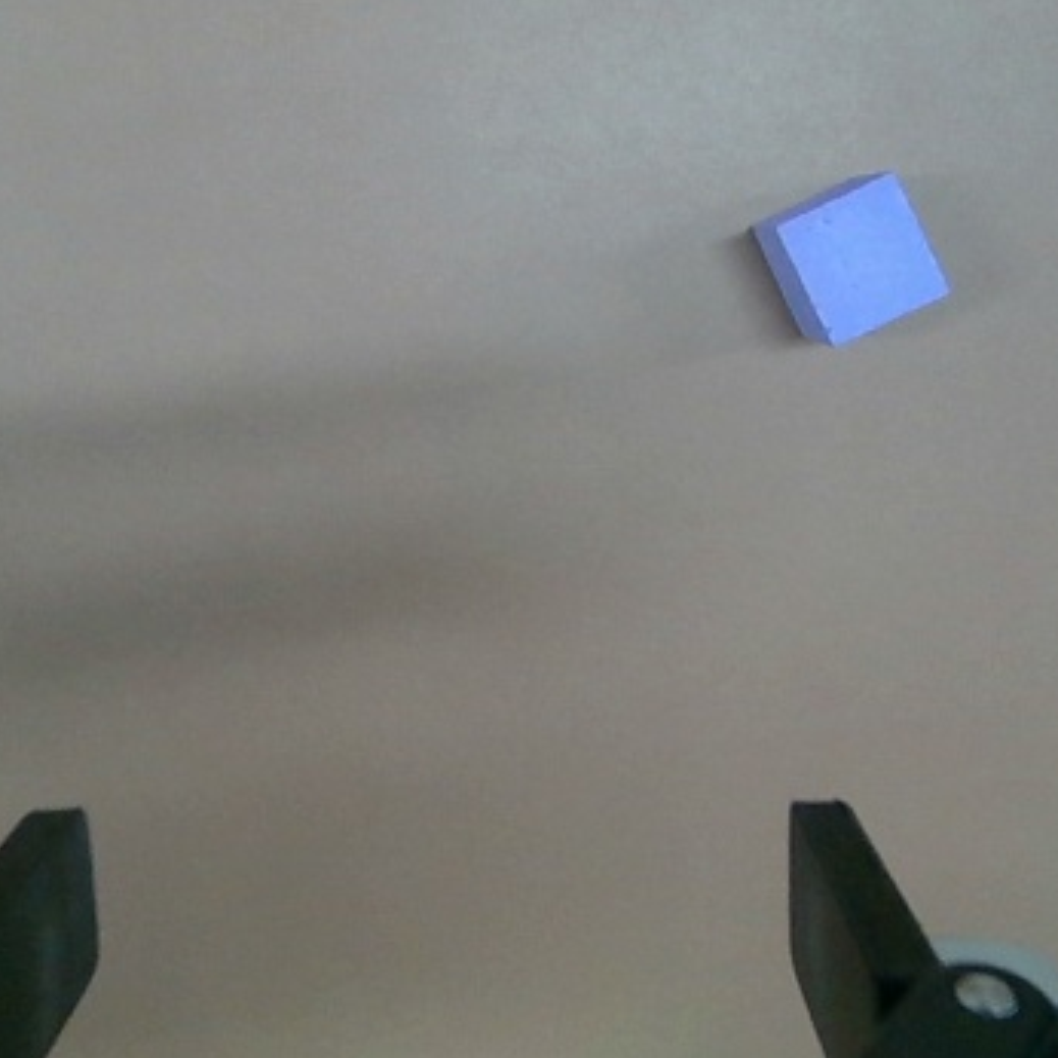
### I'm curious how wide the light blue cube is. I need it in cm.
Probably around 6.7 cm.

### Depth estimate for the light blue cube, please. I need it in cm.
The light blue cube sits about 52.9 cm away.

